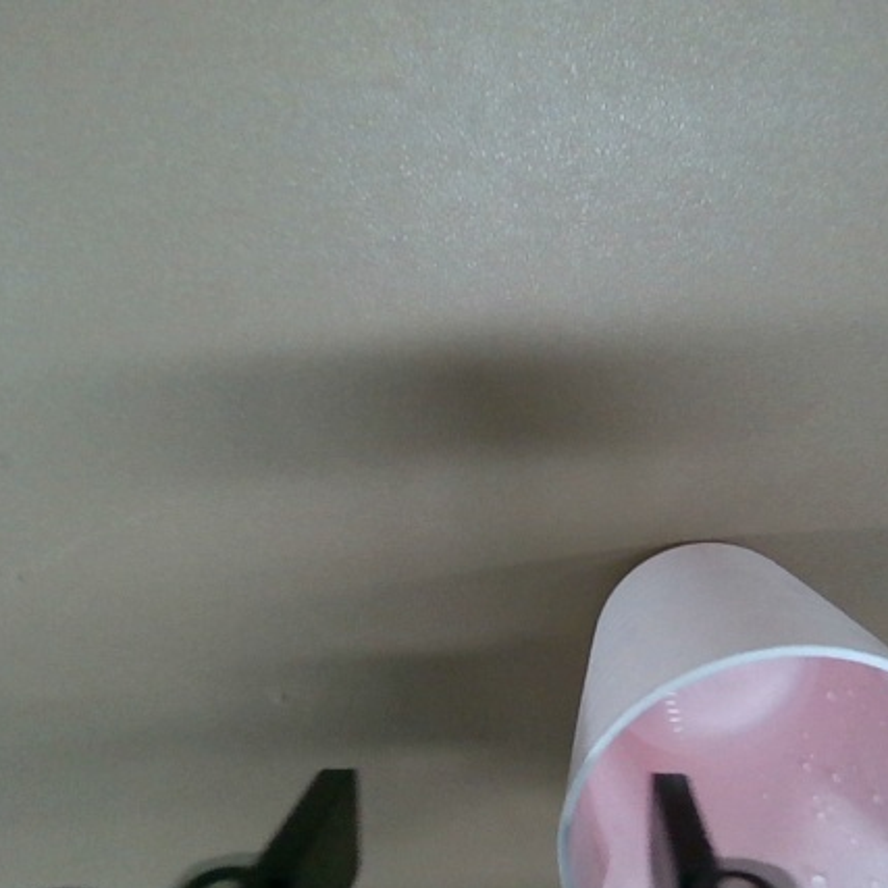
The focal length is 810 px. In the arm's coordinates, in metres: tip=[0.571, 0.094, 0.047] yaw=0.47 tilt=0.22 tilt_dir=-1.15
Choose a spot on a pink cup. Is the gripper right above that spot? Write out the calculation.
Pink cup: pixel (834, 768)
Going straight down, the gripper lands at: (517, 673)
Offset right in the picture ≈ 0.073 m
Offset up in the picture ≈ -0.004 m
Picture right, in the arm's axes = (cos(yaw), sin(yaw)) = (cos(0.47), sin(0.47)) = (0.892, 0.453)
Picture up, in the arm's axes = (-sin(yaw), cos(yaw)) = (-0.453, 0.892)
Move = offset right × picture right + offset up × picture up = 0.073 × (0.892, 0.453) + (-0.004) × (-0.453, 0.892) = (0.067, 0.030) m
Goal = tip + move = (0.571, 0.094) + (0.067, 0.030) = (0.638, 0.124) m
Length of the move = √(0.067² + 0.030²) = 0.073 m
Lined up (within 0.02 m)? 0.073 ≥ 0.02, so no
